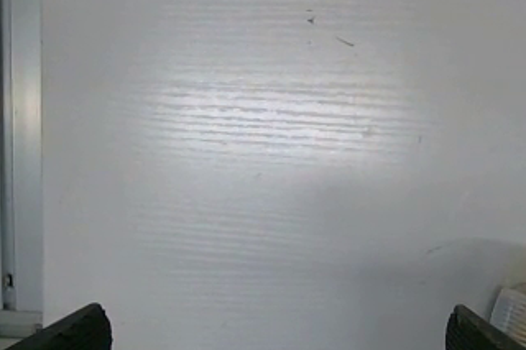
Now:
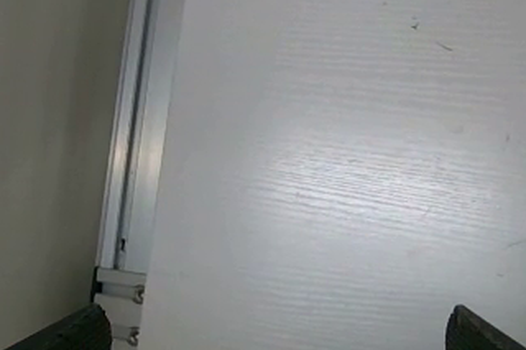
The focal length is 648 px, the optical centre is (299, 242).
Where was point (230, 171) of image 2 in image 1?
[123, 195]
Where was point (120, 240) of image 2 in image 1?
[7, 274]
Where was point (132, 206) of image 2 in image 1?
[15, 239]
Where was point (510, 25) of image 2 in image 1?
[414, 14]
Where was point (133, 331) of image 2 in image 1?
out of view
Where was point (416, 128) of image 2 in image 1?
[323, 134]
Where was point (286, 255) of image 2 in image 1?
[196, 281]
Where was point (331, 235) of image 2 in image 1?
[242, 256]
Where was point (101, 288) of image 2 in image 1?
out of view
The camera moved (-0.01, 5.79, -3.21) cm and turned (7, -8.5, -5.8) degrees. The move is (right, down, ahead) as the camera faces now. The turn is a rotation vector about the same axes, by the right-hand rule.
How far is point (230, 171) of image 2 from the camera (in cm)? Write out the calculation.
Same point in image 1: (123, 195)
Lens distortion: small
Without the rotation = (123, 195) rotated by (-7, 8.5, 5.8) degrees = (225, 262)
Shift in y = 262 - 171 = 91 px
Pixels from centre = 262 - 242 = 20 px
Depth = (focal length · move down - pixels from centre · move ahead) / shift = (648 · 5.79 - 20 · (-3.21)) / 91 = (3751.92 - (-64.2)) / 91 = 3816.12 / 91 = 41.9 cm
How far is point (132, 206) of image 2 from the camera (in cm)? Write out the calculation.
Same point in image 1: (15, 239)
Lens distortion: small
Without the rotation = (15, 239) rotated by (-7, 8.5, 5.8) degrees = (120, 294)
Shift in y = 294 - 206 = 88 px
Pixels from centre = 294 - 242 = 52 px
Depth = (focal length · move down - pixels from centre · move ahead) / shift = (648 · 5.79 - 52 · (-3.21)) / 88 = (3751.92 - (-166.92)) / 88 = 3918.84 / 88 = 44.5 cm
